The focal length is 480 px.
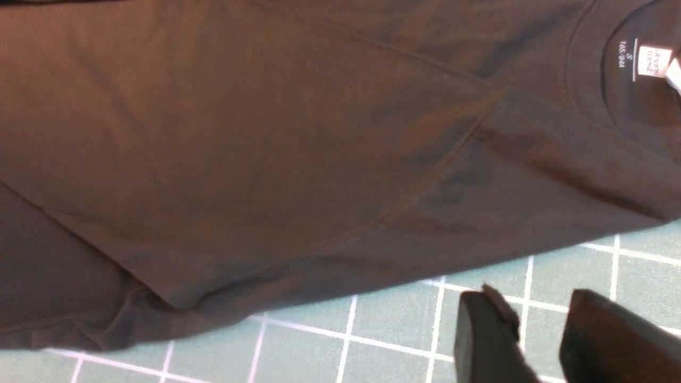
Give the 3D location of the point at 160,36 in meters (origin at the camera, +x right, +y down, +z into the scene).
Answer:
(-0.124, -0.107, 0.317)

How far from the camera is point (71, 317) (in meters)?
0.273

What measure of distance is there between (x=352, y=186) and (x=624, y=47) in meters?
0.199

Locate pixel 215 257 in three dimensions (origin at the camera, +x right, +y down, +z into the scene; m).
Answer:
(-0.079, 0.033, 0.282)

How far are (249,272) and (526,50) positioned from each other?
224 millimetres

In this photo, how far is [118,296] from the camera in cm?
27.7

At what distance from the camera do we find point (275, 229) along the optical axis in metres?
0.285

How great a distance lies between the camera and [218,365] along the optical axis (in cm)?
27.1

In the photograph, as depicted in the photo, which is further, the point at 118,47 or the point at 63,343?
the point at 118,47

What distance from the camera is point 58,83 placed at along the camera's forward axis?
31.0 centimetres

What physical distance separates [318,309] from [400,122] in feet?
0.409

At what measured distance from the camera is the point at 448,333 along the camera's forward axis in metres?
0.273

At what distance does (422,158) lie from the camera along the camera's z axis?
0.296 meters

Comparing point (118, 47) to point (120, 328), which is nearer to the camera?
point (120, 328)

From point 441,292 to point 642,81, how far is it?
187 millimetres

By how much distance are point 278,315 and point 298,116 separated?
122 mm

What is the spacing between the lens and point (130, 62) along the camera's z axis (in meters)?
0.313

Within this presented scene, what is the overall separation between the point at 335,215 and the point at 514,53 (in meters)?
0.157

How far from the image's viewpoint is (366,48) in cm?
31.5

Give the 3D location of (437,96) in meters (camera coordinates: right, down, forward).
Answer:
(0.055, -0.066, 0.306)
